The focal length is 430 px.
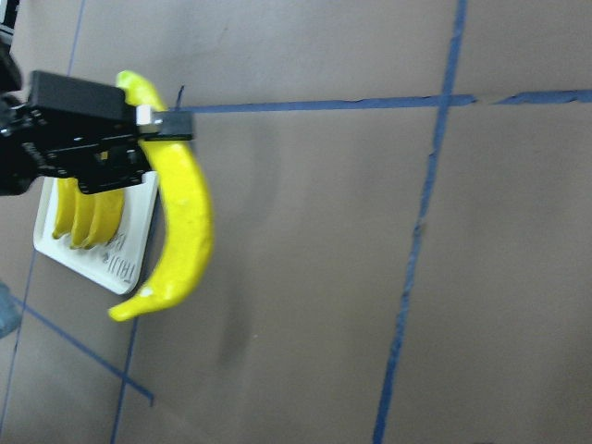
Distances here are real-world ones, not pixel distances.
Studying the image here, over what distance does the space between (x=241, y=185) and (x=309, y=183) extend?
10.3cm

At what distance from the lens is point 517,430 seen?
12.44 inches

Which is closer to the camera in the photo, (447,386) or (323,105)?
(447,386)

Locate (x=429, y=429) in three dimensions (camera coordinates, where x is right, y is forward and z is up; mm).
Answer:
(110, 355, -174)

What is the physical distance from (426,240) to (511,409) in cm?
14.4

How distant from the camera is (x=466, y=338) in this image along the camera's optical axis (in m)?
0.346

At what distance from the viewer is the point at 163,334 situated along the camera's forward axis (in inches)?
23.06

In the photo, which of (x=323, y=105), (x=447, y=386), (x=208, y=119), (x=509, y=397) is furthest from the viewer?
(x=208, y=119)

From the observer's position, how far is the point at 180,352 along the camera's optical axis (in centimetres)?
56.0

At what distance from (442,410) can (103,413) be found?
1.746ft

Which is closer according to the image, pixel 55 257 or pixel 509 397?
pixel 509 397

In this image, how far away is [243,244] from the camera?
20.19 inches

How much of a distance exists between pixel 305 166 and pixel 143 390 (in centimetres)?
39.5

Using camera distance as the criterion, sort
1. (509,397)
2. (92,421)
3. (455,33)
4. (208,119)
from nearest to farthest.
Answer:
1. (509,397)
2. (455,33)
3. (208,119)
4. (92,421)

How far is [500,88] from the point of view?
0.352m

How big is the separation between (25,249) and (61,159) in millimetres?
688

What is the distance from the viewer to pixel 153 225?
63.3cm

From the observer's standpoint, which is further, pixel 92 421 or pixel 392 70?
pixel 92 421

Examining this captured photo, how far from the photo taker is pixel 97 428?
2.158 ft

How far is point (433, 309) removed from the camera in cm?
36.5

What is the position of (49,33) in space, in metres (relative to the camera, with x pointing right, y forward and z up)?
(-0.565, 0.972, 0.426)

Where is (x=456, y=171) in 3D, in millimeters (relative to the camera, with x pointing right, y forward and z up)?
(136, 366, 42)

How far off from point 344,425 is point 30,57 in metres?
1.098
